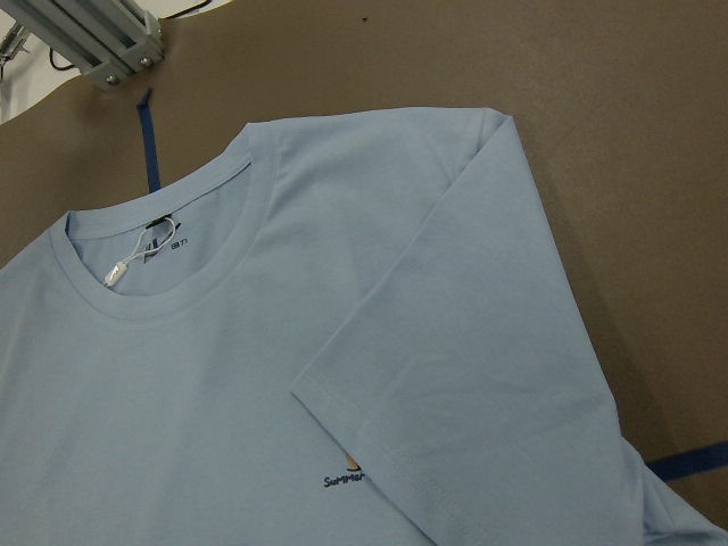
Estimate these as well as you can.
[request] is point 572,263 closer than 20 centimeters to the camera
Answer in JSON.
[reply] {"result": false}
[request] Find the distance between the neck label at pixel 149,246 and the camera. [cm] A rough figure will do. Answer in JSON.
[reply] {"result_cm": 37}
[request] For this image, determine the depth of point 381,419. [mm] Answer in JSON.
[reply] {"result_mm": 285}
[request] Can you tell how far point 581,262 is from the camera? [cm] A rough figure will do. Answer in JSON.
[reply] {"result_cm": 28}
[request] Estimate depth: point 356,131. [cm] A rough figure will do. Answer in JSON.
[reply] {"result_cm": 35}
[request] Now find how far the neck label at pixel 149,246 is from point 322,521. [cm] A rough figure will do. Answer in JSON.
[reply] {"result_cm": 22}
